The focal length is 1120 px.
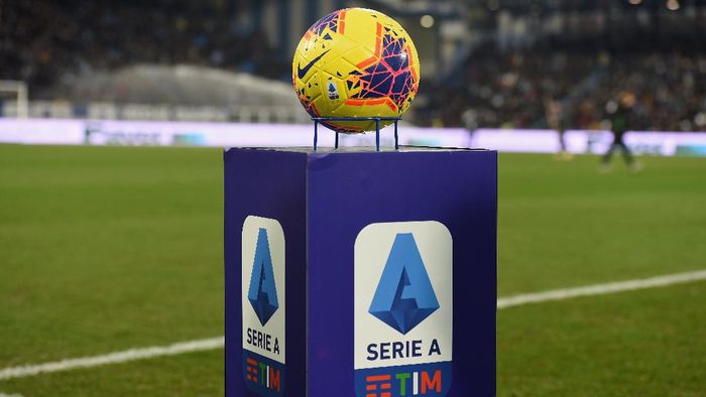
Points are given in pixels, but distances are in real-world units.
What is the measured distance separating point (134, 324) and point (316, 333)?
3.89 meters

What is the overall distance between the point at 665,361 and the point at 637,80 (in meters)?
43.4

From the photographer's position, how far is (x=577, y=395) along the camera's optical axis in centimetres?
536

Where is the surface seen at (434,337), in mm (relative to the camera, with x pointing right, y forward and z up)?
(265, 3654, -453)

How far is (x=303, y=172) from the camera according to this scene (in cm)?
342

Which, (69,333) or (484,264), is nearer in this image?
(484,264)

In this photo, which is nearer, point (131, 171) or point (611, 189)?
point (611, 189)

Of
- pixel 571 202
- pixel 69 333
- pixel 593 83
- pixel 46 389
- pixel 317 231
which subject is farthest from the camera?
pixel 593 83

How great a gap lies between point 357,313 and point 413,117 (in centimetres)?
5105

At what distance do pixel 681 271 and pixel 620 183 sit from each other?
12.2 metres

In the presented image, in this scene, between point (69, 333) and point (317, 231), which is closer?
point (317, 231)

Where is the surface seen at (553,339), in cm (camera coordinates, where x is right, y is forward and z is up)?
(120, 671, -84)

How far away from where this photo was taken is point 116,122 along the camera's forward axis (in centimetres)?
3978

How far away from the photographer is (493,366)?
3.79m

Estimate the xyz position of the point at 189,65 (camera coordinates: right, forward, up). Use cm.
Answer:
(-759, 5175, 614)

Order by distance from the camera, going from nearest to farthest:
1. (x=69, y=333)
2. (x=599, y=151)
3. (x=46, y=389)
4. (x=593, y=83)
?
(x=46, y=389), (x=69, y=333), (x=599, y=151), (x=593, y=83)

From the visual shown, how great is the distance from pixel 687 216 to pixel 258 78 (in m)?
40.8

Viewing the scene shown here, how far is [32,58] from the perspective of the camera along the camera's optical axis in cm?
4494

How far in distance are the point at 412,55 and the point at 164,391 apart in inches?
90.6

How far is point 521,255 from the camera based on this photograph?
10.8 m

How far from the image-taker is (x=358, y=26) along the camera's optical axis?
148 inches

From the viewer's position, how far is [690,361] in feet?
20.0

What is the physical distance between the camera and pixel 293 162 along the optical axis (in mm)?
3488
